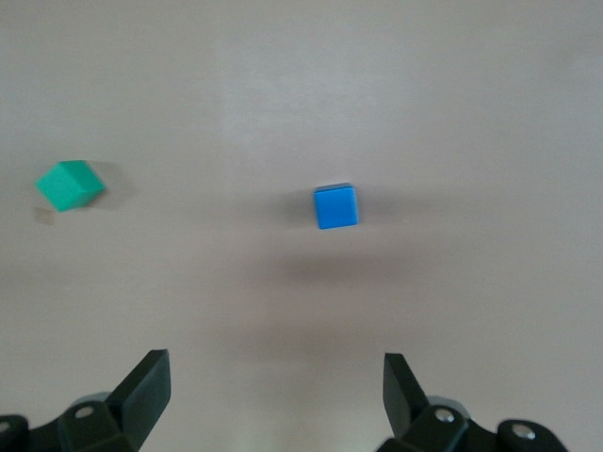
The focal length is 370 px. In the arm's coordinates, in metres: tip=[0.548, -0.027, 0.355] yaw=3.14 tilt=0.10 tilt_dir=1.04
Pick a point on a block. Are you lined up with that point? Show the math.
Block: at (70, 185)
Spot straight below the gripper: (306, 218)
Error right in the picture ~ -0.308 m
Error up in the picture ~ 0.054 m
Picture right, in the arm's axes = (cos(yaw), sin(yaw)) = (cos(3.14), sin(3.14)) = (-1.000, 0.002)
Picture up, in the arm's axes = (-sin(yaw), cos(yaw)) = (-0.002, -1.000)
Move = error right * picture right + error up * picture up = -0.308 * (-1.000, 0.002) + 0.054 * (-0.002, -1.000) = (0.308, -0.055) m
Target = tip + move = (0.548, -0.027) + (0.308, -0.055) = (0.856, -0.082) m
Length of the move = sqrt(0.308**2 + (-0.055)**2) = 0.313 m
Lined up (within 0.02 m)? 0.313 >= 0.02, so no
